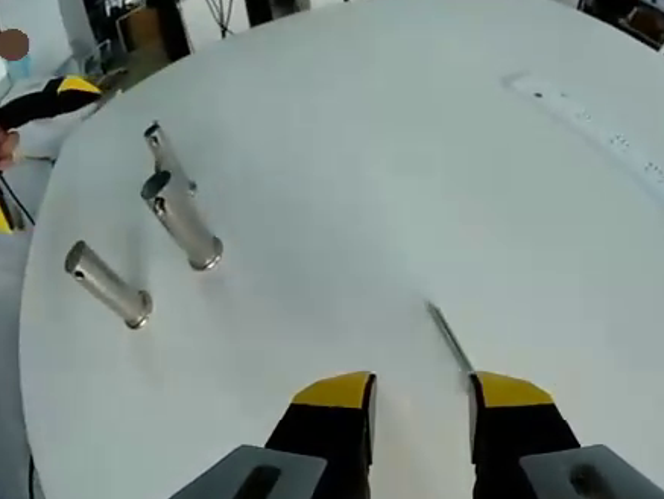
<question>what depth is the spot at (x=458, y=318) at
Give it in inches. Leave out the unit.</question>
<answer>5.8</answer>
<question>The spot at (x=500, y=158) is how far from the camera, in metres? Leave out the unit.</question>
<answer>0.200</answer>
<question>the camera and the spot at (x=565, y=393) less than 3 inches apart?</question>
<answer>No</answer>
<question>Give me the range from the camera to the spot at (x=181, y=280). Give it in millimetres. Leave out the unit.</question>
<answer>191</answer>
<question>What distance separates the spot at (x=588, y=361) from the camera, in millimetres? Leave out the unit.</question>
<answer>116</answer>
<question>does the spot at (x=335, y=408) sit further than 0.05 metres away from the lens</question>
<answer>Yes</answer>
